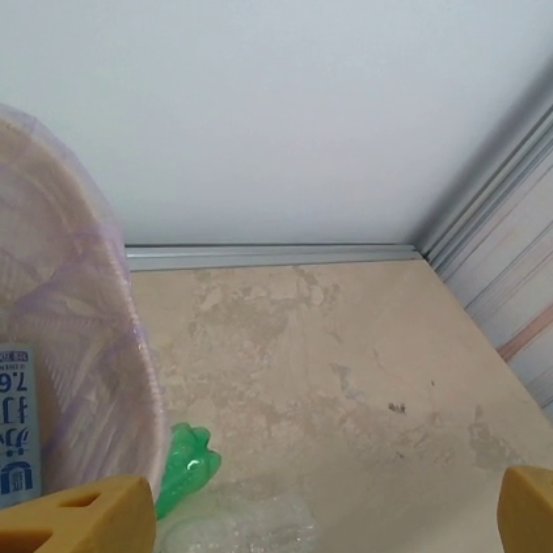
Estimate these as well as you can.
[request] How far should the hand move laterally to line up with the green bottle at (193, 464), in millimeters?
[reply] Left 113 mm
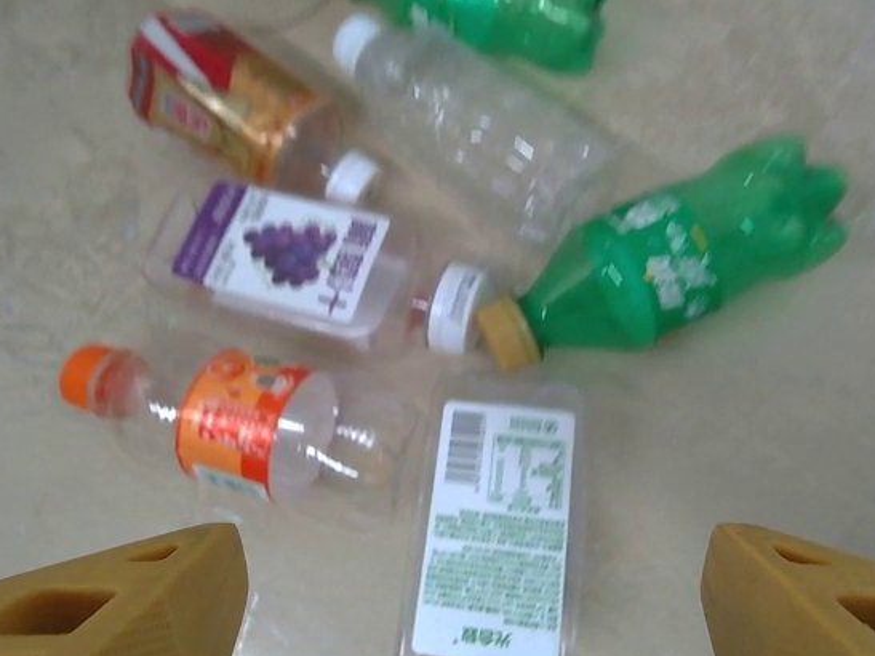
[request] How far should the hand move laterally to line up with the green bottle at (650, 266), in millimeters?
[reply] Right 67 mm
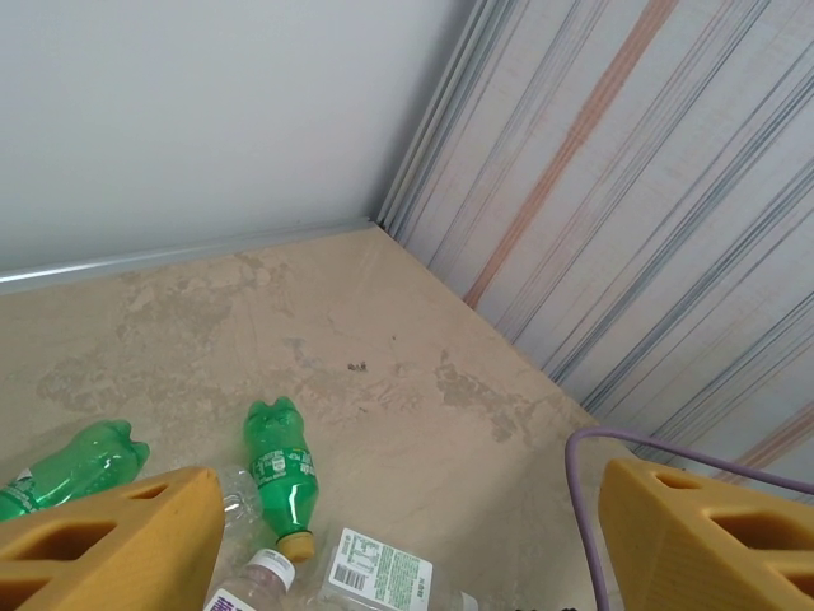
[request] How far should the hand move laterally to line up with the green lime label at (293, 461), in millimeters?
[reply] Left 106 mm
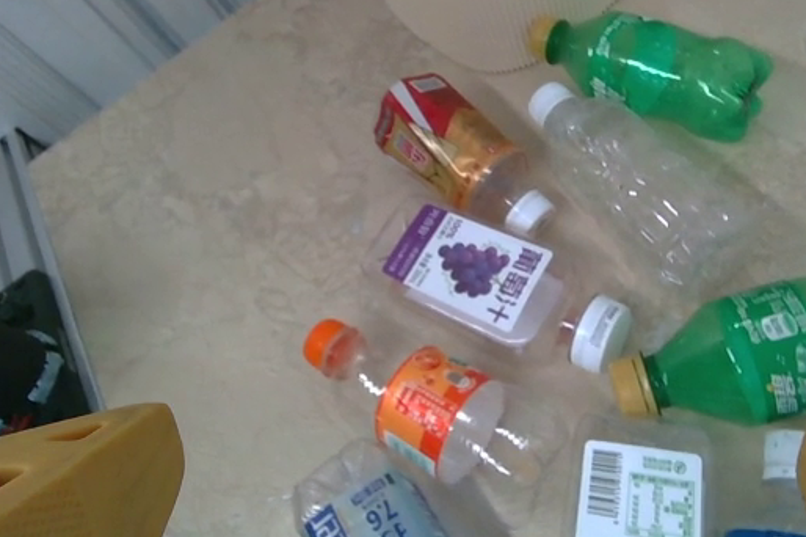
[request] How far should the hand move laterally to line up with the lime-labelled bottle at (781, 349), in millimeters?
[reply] Right 128 mm
